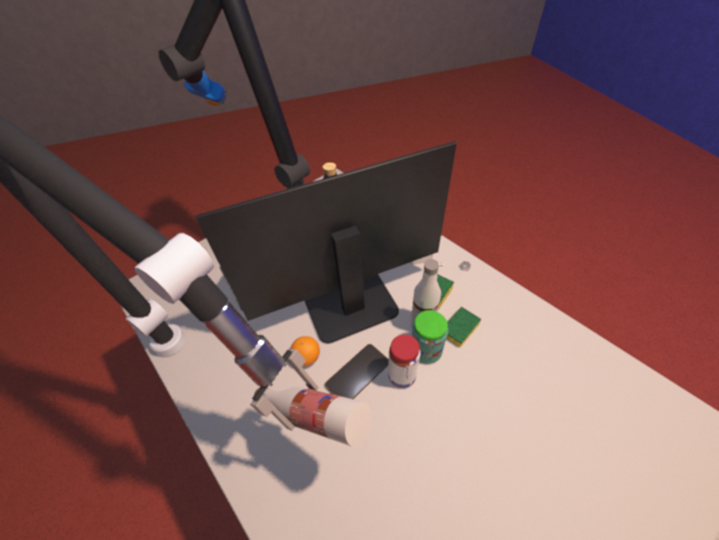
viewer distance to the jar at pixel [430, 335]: 30.2 in.
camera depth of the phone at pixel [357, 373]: 33.0 in.
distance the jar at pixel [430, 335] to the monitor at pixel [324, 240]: 11.7 in.
